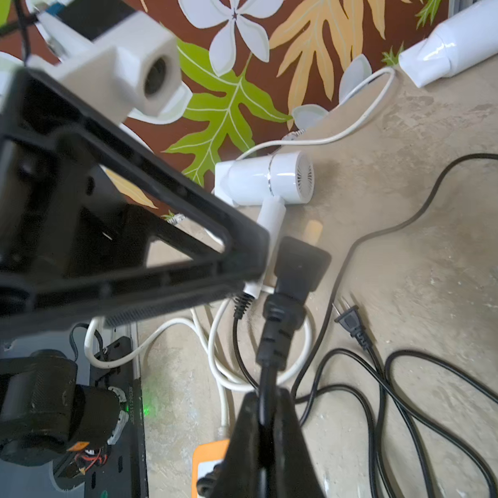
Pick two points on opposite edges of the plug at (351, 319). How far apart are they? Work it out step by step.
Actual size ≈ 5.0 cm
Edges: (334, 302), (369, 336)
Size in the image = √((369 − 334)² + (336 − 302)²) = 49 px
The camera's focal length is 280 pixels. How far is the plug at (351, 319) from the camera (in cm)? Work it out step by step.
Depth = focal length × actual size / size in the image = 280 × 5.0 / 49 = 28.6 cm
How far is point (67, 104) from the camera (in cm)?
7.4
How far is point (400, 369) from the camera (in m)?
0.26
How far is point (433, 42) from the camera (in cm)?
37.3
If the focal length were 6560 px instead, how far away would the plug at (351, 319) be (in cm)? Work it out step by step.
Depth = focal length × actual size / size in the image = 6560 × 5.0 / 49 = 669.4 cm
